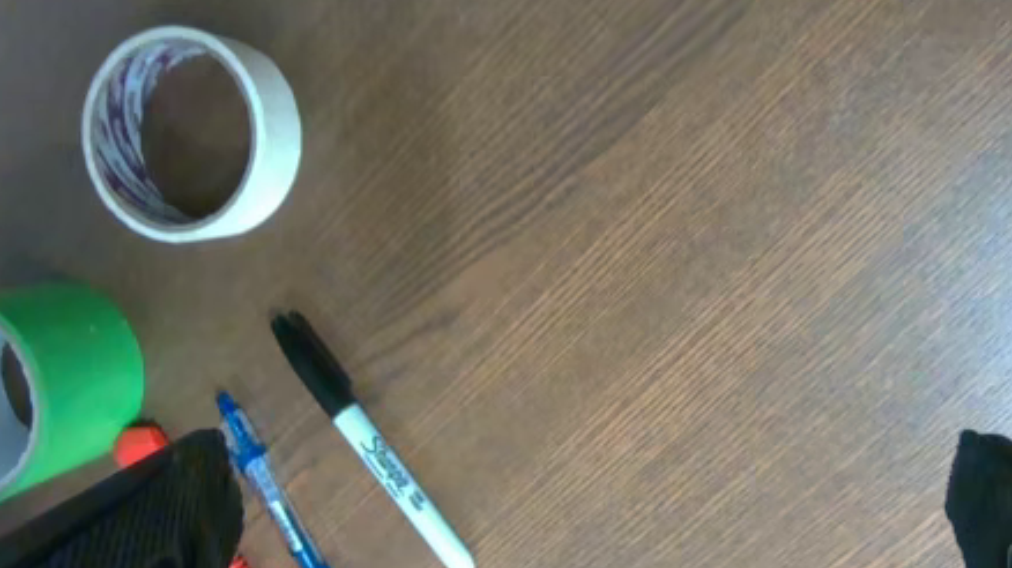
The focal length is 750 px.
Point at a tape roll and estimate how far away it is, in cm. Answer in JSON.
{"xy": [142, 58], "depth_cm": 32.1}
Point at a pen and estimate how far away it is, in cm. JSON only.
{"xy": [313, 361], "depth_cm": 32.4}
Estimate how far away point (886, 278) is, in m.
0.280
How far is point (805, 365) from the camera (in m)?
0.287
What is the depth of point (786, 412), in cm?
28.9
